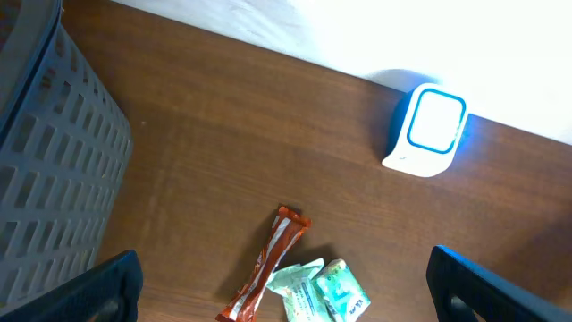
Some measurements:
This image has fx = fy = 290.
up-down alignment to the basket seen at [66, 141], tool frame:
2.2 centimeters down
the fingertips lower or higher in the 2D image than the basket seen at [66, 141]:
lower
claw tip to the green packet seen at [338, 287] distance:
33.9 centimeters
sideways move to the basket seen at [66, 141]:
19.2 centimeters left
